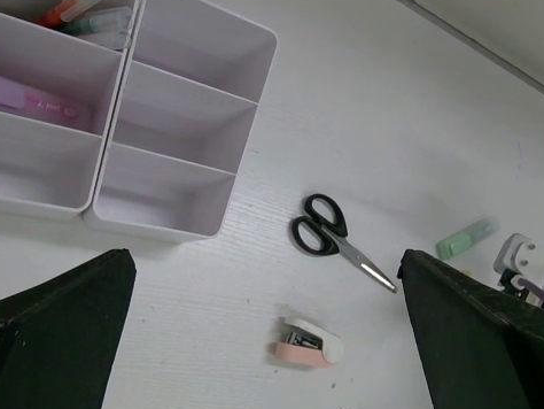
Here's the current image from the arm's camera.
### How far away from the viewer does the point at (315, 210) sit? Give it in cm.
46.9 centimeters

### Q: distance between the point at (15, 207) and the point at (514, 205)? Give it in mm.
636 millimeters

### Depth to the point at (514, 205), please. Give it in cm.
65.3 centimeters

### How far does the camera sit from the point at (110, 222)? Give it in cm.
31.9 centimeters

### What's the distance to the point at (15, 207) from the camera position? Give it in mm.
310 millimeters

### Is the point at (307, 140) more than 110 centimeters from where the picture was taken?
nope

